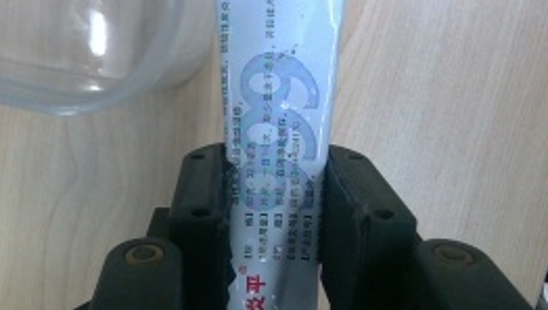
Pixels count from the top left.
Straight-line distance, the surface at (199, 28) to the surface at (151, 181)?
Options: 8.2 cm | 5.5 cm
8.2 cm
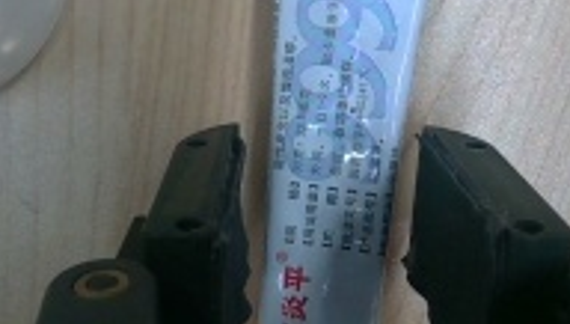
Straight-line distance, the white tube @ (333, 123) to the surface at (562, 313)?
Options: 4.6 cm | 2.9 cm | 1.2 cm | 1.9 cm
4.6 cm
